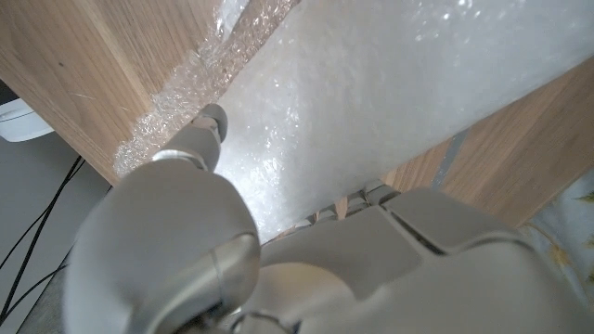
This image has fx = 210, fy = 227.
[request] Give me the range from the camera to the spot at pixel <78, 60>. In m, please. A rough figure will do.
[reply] Depth: 0.18 m.
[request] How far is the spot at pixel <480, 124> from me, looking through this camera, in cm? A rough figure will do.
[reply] 27 cm from the camera.
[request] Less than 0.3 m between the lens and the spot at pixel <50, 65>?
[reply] Yes
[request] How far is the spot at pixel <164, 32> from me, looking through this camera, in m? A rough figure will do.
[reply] I'd say 0.18 m.
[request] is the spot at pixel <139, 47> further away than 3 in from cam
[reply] Yes
